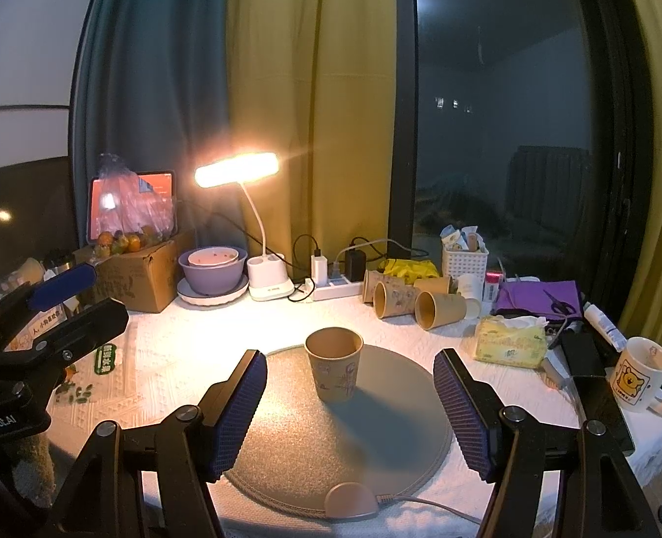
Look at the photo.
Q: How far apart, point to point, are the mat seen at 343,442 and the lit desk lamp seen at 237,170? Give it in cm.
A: About 46.7 centimetres apart.
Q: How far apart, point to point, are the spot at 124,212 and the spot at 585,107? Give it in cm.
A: About 150.8 centimetres apart.
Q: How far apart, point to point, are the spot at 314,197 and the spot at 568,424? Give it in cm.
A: About 65.7 centimetres apart.
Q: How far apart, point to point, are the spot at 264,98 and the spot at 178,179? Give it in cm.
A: About 31.9 centimetres apart.
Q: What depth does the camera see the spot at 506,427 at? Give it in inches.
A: Roughly 2.5 inches from the viewpoint.
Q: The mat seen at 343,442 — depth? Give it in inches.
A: Approximately 12.2 inches.
